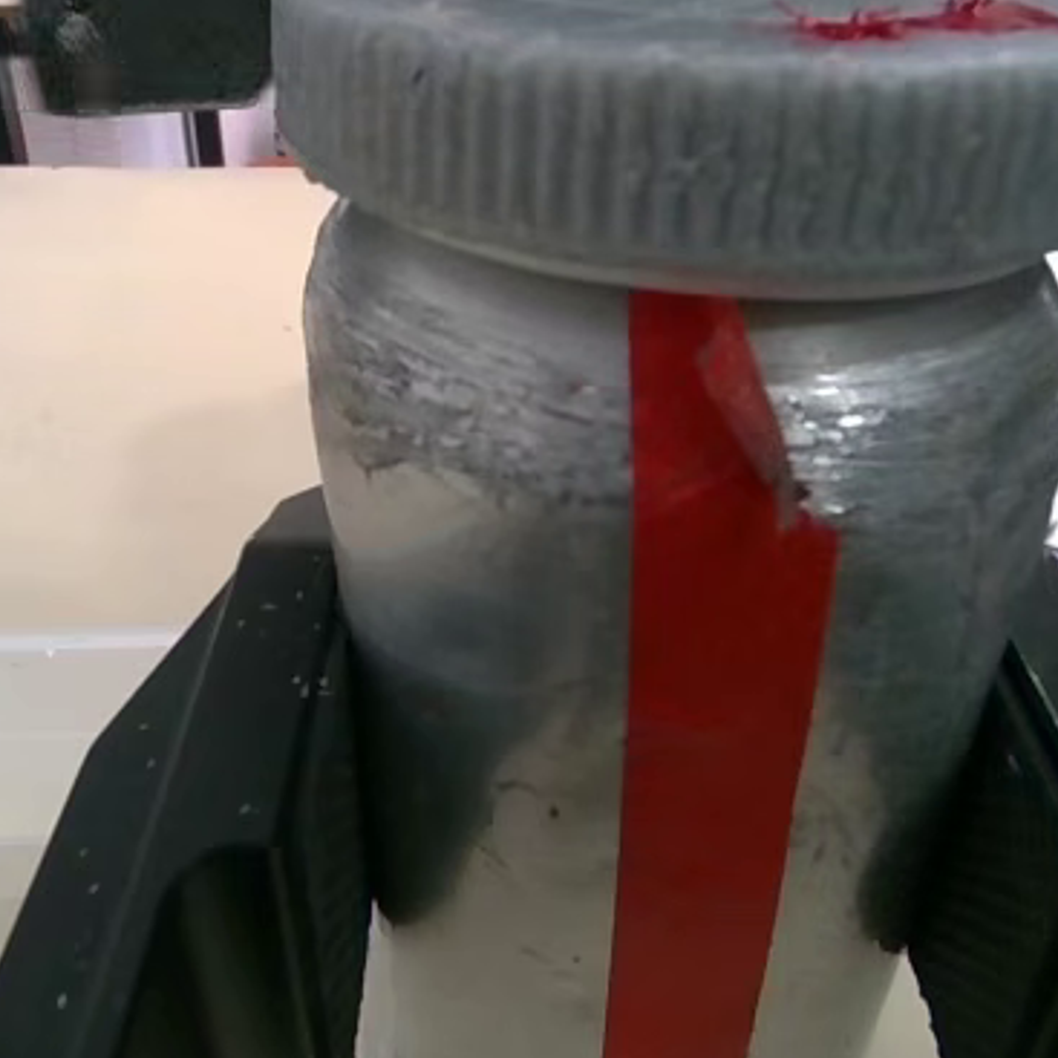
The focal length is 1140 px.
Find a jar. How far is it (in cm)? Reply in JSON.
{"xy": [667, 725], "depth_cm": 5.9}
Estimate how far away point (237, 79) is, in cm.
7.4
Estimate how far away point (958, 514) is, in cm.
5.8
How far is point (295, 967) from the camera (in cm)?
6.2
